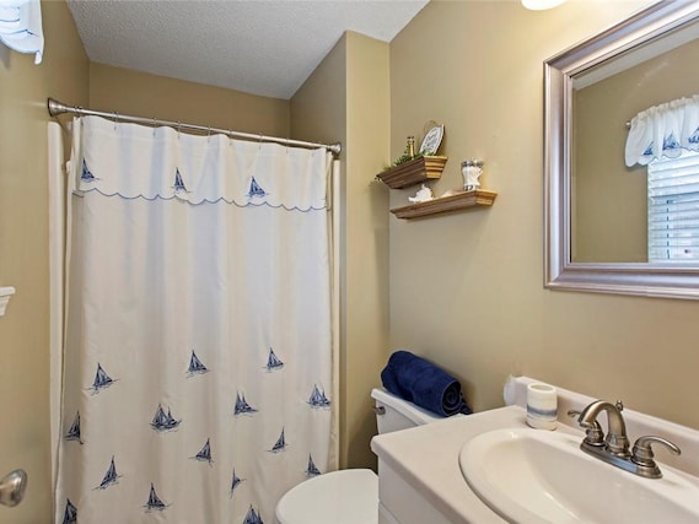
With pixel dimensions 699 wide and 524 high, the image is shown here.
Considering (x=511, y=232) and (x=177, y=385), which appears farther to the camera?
(x=177, y=385)

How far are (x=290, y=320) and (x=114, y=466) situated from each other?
85 centimetres

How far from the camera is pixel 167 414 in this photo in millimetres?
1554

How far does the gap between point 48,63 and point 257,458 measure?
1.69 metres

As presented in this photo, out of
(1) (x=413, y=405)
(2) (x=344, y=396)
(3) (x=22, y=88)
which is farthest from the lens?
(2) (x=344, y=396)

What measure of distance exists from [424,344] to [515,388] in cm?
49

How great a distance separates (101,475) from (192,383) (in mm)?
434

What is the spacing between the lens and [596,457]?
2.70ft

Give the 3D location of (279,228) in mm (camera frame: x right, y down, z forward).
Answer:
(-313, -149, 1753)

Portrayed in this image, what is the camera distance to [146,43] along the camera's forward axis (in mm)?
1910

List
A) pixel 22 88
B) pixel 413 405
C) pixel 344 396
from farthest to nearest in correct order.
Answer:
pixel 344 396
pixel 413 405
pixel 22 88

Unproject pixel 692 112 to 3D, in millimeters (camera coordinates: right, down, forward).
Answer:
(721, -315, 807)

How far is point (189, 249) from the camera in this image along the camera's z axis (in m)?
1.60

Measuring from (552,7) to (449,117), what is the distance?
0.47m

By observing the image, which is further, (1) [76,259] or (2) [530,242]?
(1) [76,259]

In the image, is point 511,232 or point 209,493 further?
point 209,493

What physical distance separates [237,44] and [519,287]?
5.61 feet

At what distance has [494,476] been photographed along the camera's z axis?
0.84 meters

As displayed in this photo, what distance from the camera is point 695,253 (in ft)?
2.58

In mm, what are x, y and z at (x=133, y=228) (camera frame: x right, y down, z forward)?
(-837, -129, 1522)

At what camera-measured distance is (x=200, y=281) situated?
1.62 m

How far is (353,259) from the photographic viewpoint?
1788 millimetres

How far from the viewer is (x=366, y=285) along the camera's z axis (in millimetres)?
1812
